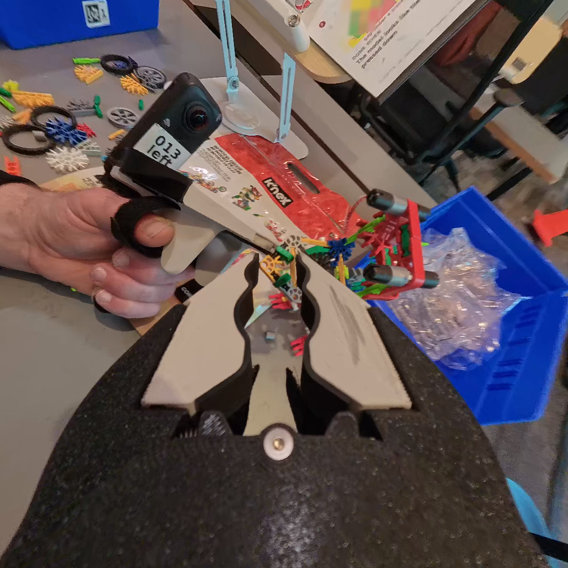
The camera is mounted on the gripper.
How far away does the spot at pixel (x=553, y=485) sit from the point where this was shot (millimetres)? Looks like 1215 millimetres.
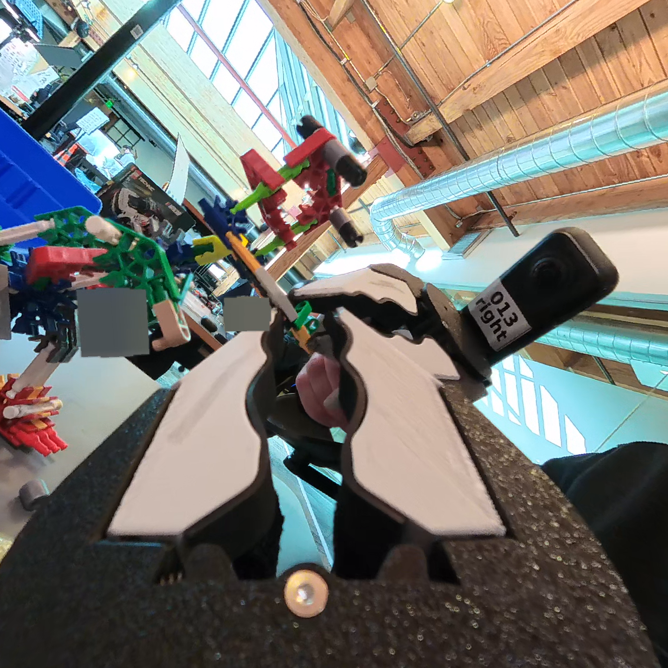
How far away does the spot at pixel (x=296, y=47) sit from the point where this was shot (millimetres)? Looks like 3703 millimetres.
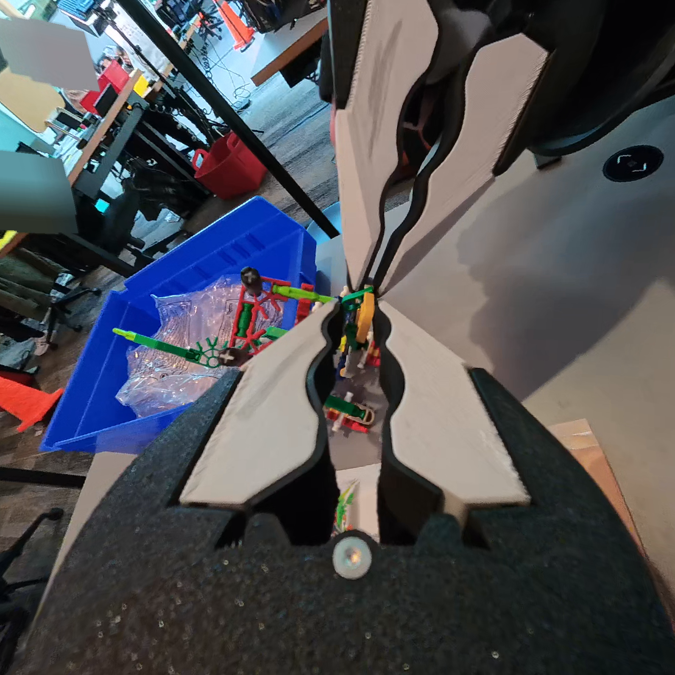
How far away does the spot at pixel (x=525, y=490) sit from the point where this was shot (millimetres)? Looks like 62 millimetres.
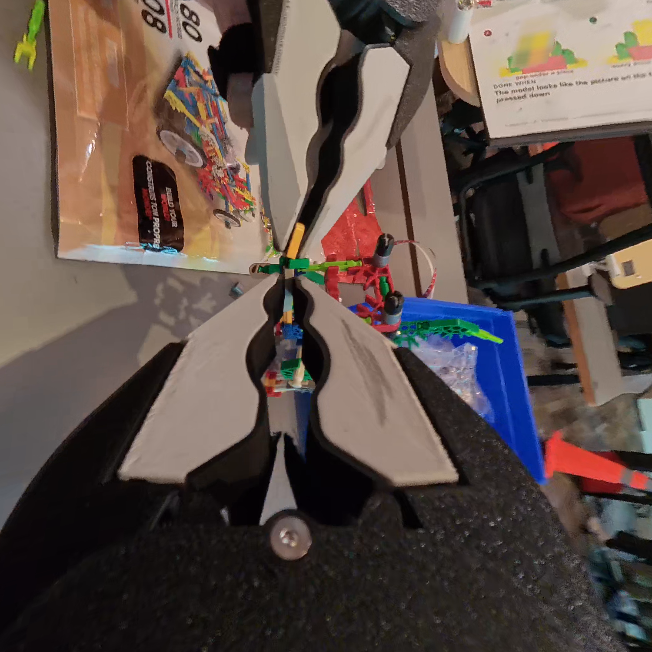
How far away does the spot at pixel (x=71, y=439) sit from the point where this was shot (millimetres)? Looks like 66 millimetres.
